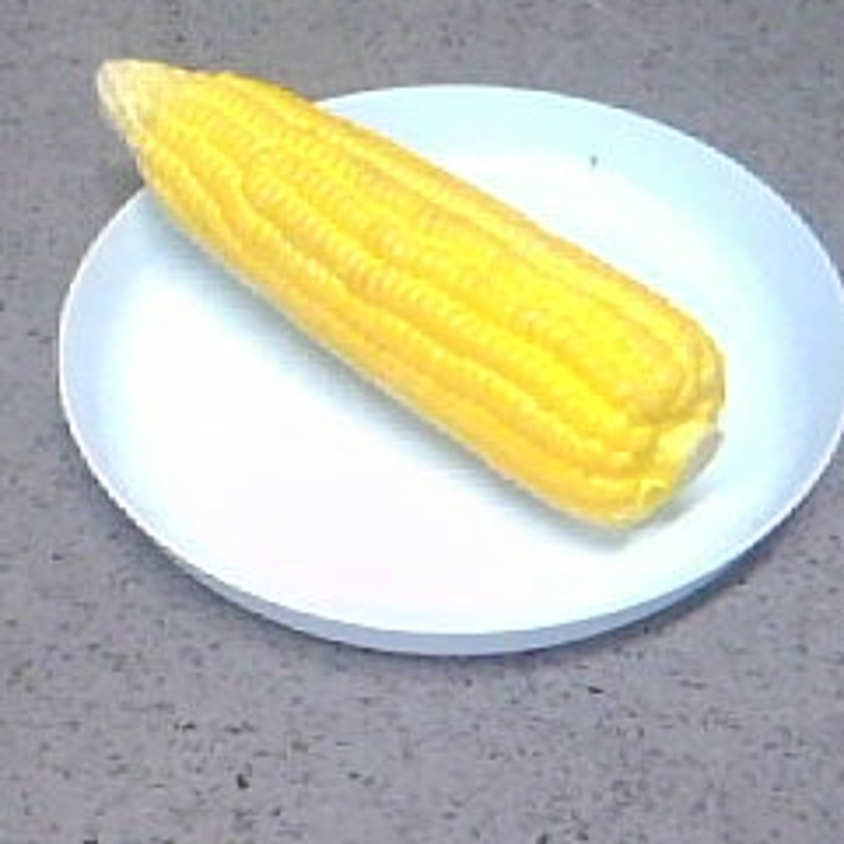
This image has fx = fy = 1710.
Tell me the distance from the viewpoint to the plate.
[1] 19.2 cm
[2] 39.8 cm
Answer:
2
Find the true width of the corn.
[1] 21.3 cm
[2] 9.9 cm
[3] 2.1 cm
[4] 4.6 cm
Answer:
4
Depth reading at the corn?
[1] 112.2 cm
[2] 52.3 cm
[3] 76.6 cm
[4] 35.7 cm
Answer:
4
